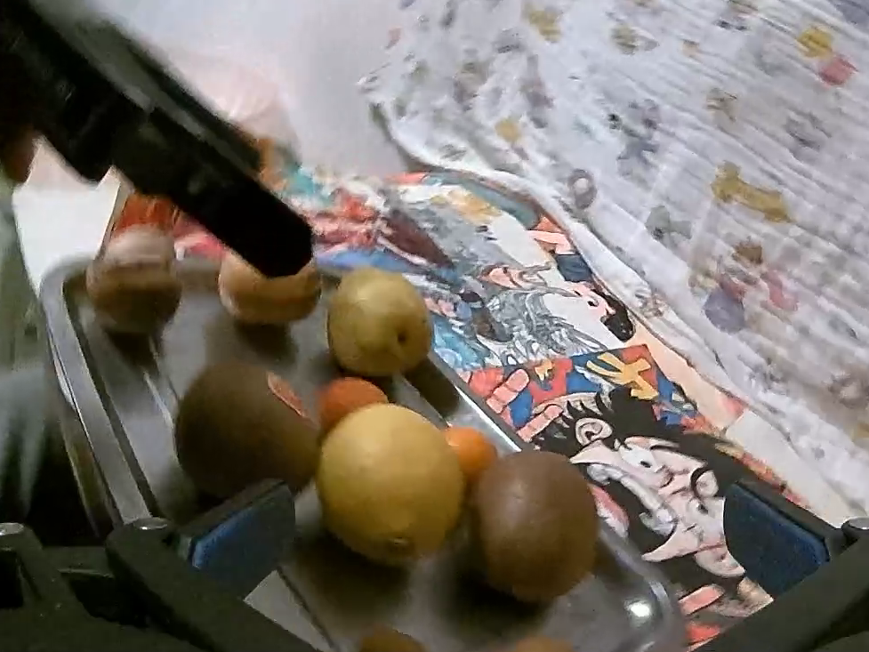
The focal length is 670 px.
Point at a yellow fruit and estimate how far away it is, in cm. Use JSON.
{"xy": [391, 482], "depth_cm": 22.3}
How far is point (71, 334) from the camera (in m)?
0.241
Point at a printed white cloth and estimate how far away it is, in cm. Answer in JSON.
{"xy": [858, 67], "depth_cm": 45.1}
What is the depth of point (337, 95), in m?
0.960
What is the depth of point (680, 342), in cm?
55.5
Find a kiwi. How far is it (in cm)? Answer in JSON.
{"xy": [534, 527], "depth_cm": 24.3}
